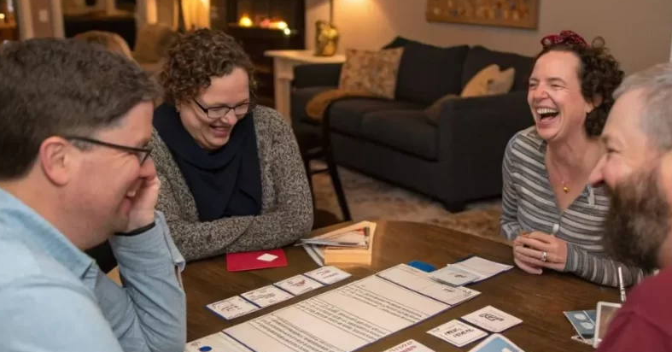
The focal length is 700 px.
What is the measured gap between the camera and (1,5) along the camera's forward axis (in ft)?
26.5

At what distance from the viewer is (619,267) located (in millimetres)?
1584

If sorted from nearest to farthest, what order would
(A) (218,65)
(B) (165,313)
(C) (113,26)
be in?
(B) (165,313) < (A) (218,65) < (C) (113,26)

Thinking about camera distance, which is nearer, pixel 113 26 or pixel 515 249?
pixel 515 249

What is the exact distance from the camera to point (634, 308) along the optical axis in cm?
84

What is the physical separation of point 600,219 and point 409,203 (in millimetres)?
2627

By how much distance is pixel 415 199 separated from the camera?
179 inches

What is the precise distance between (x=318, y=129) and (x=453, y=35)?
1.36 meters

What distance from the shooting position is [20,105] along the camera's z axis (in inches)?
38.3

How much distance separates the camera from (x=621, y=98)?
109cm

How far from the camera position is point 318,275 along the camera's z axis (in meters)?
1.68

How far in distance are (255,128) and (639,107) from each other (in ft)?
4.17

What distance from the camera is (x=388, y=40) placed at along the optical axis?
630 centimetres

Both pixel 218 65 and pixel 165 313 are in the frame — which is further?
pixel 218 65

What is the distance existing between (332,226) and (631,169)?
1143 mm

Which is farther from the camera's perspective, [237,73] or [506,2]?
[506,2]

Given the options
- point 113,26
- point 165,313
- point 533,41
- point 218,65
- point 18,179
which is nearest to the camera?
point 18,179

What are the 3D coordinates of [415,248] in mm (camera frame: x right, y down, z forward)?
(212, 192, 1869)

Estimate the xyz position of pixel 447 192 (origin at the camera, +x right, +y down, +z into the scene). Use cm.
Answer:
(68, 10, 427)

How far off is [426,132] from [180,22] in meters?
5.87

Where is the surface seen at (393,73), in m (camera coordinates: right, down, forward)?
(0.45, -0.81, 5.56)

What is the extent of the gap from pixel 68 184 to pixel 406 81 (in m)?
4.68

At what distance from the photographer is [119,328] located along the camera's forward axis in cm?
132
